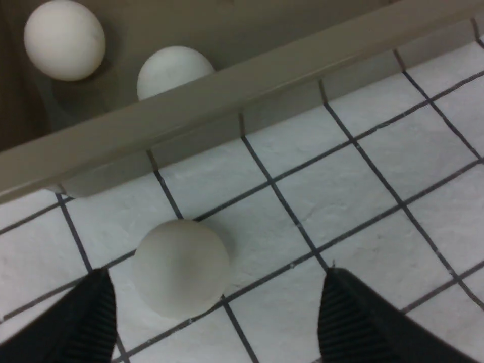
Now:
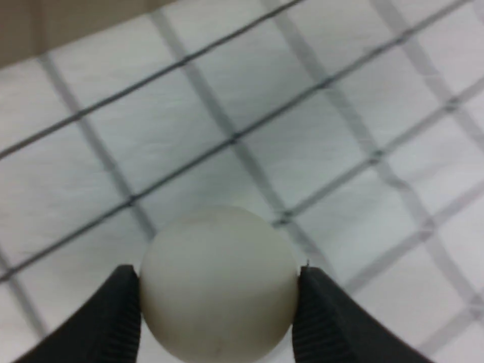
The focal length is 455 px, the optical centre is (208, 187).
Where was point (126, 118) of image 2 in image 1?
[306, 185]
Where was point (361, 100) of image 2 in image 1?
out of view
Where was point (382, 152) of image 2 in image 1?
out of view
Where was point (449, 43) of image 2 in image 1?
out of view
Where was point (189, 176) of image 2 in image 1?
[359, 234]
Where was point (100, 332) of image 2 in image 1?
on the gripper
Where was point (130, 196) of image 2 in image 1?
[310, 247]
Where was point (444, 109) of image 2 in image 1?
out of view
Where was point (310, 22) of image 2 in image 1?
[465, 107]
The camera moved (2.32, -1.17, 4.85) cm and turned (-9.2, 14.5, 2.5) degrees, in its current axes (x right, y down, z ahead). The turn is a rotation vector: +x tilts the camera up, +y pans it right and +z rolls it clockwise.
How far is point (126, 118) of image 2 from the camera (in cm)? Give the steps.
Match in image 1: (306, 185)
Lens distortion: small
Corrected for the turn = (306, 185) rotated by (9.2, -14.5, -2.5) degrees = (188, 110)
Parallax in x = 188 - 126 = 62 px
Pixels from centre = 188 - 208 = -20 px
Depth = (focal length * move right - pixels from centre * move ahead) / parallax = (455 * 2.32 - (-20) * 4.85) / 62 = (1055.6 - (-97)) / 62 = 1152.6 / 62 = 18.6 cm
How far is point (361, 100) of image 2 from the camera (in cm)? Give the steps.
Match in image 1: out of view, so can't triangulate
Depth by eye: about 21.0 cm
